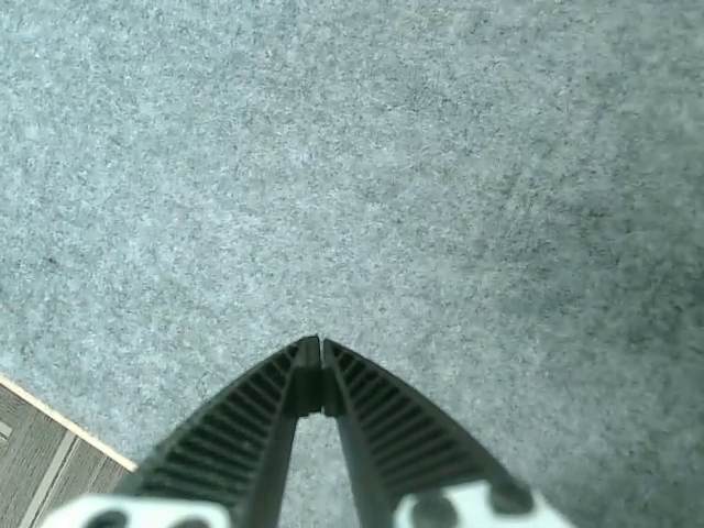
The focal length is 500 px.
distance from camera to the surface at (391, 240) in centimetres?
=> 26.5 centimeters
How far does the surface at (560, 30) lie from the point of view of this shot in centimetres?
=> 25.1 centimeters
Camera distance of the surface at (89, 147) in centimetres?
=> 29.5 centimeters
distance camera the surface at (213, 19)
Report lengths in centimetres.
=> 28.4 centimeters
